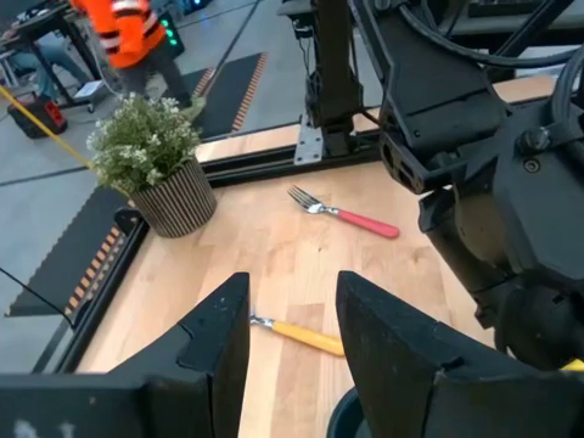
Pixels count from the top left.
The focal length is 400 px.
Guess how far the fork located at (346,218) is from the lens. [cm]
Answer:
approx. 59.0 cm
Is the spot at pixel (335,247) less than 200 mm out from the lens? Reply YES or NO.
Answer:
NO
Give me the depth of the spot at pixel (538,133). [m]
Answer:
approx. 0.175 m
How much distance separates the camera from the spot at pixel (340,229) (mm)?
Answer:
approx. 586 mm
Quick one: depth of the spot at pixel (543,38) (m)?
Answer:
approx. 0.739 m
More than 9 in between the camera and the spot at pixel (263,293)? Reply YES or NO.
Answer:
YES
